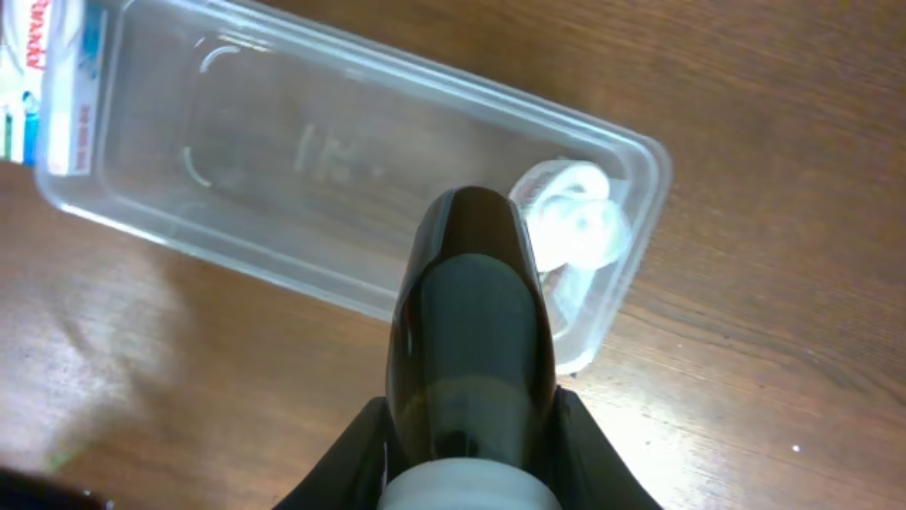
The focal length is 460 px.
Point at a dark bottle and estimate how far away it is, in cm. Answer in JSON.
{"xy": [470, 369], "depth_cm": 8.2}
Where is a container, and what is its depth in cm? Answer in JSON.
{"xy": [256, 139], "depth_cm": 33.6}
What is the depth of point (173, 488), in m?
0.403
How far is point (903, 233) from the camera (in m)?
0.322
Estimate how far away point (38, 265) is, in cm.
36.7
